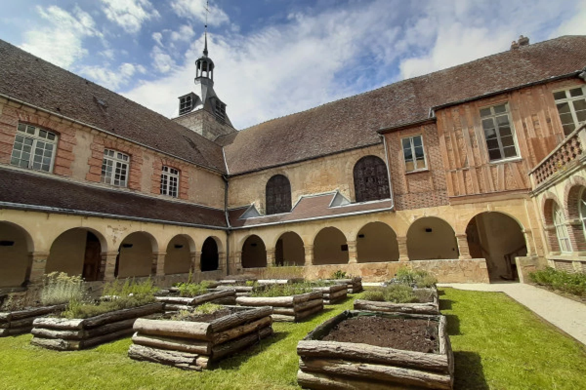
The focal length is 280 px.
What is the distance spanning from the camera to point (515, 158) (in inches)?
383

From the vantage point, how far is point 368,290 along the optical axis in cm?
571

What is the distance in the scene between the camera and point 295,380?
3.00 m

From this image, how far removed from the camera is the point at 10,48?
1130 centimetres

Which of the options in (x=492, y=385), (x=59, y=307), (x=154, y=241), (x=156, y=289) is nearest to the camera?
(x=492, y=385)

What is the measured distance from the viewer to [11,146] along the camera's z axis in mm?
9148

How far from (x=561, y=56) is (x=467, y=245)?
8.79 m

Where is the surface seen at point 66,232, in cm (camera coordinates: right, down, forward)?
(-822, 135, 1033)

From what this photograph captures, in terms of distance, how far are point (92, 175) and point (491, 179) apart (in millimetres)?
14754

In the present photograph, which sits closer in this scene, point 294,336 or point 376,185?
point 294,336

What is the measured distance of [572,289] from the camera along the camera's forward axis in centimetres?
640

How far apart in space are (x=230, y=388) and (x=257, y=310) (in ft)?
5.13

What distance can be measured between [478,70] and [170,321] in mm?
15811

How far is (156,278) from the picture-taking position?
35.8 feet

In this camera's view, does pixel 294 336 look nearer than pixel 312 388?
No

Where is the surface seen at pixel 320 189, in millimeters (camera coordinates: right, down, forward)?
(1371, -284, 14414)

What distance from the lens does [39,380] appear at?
326cm

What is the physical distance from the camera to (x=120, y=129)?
41.1ft

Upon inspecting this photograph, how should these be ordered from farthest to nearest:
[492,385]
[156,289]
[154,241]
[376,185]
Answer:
[376,185] > [154,241] > [156,289] > [492,385]

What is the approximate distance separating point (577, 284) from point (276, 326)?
672 cm

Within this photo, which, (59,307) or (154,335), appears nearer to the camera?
(154,335)

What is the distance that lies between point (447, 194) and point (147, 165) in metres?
12.7

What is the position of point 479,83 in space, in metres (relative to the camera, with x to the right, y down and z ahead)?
(8.12, -4.88, 12.41)
